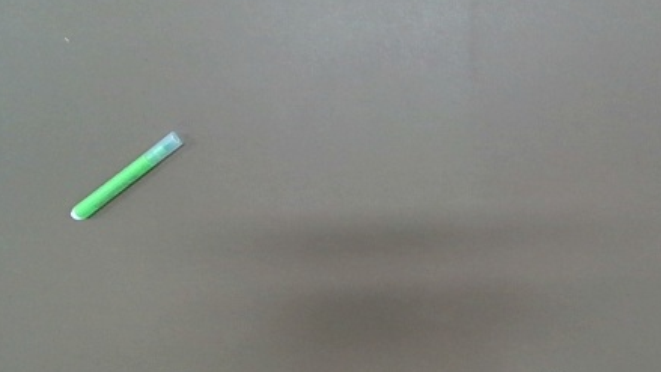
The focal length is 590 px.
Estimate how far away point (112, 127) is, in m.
0.57
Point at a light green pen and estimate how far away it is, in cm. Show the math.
Position in the image: (137, 169)
Endpoints: (74, 217), (178, 137)
Span in pixels = √((178 − 74)² + (217 − 137)²) = 131 px
Real span ≈ 13.3 cm
Distance = focal length × real span ÷ span in pixels = 590 × 13.3 ÷ 131 = 59.9 cm
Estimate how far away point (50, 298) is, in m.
0.59
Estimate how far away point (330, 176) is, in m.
0.57
